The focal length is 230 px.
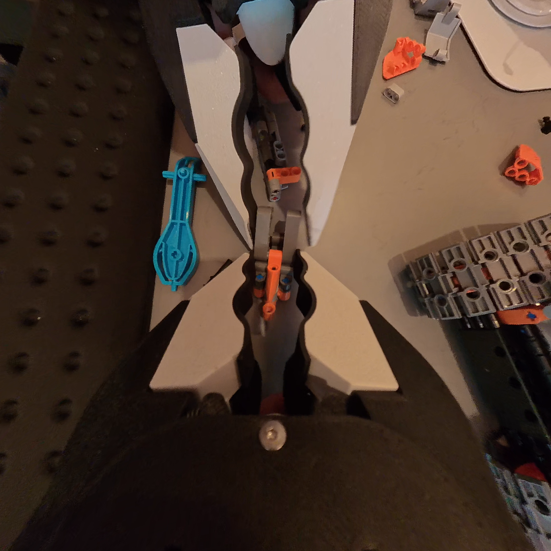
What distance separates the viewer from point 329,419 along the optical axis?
52 millimetres

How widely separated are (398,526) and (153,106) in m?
0.225

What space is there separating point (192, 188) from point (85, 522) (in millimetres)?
153

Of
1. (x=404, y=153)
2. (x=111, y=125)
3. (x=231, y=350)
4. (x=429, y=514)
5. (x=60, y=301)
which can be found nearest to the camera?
(x=429, y=514)

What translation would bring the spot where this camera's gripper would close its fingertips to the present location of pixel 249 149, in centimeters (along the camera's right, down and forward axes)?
(-1.9, -7.8, 1.6)

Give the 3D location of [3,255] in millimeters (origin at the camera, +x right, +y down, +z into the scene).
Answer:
(-145, -11, 123)

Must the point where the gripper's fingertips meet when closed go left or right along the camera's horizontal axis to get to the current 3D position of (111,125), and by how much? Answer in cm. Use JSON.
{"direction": "left", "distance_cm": 10.5}

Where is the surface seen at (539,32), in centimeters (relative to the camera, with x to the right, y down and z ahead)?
(27.1, -24.9, 23.7)

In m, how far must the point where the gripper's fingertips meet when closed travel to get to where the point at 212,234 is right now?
0.046

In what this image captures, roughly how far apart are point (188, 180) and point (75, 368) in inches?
4.84

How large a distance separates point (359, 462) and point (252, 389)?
10.2 centimetres

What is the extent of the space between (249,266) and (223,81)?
0.083 meters

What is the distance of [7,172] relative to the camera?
13.4cm

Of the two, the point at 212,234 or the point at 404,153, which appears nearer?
the point at 212,234

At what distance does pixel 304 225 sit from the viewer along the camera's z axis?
16.5 cm

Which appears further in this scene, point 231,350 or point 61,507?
point 231,350

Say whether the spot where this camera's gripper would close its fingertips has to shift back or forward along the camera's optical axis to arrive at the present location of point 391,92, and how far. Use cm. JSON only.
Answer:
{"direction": "forward", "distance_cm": 4.7}

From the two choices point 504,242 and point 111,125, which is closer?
point 504,242

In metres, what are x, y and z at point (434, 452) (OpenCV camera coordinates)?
(0.035, 0.039, 0.051)

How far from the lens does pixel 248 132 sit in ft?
0.552

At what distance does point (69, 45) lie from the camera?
15.9 centimetres

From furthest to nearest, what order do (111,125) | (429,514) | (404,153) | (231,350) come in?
1. (404,153)
2. (111,125)
3. (231,350)
4. (429,514)

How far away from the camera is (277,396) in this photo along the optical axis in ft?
0.452

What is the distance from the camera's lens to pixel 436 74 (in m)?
0.215

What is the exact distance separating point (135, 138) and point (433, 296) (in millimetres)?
209

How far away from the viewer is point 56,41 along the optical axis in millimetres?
158

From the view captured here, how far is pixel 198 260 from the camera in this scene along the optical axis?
0.150m
